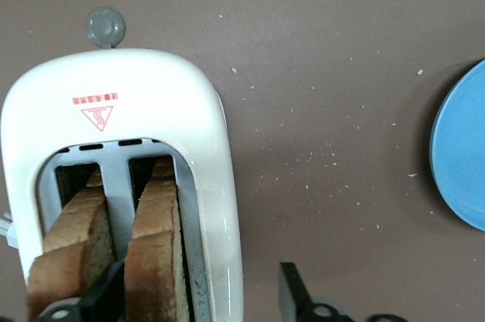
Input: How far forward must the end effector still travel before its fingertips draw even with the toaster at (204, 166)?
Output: 1.9 cm
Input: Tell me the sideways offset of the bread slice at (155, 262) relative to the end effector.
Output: left by 1.6 cm
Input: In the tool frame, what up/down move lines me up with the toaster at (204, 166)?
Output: up by 5.3 cm
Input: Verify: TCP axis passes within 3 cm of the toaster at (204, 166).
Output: nope
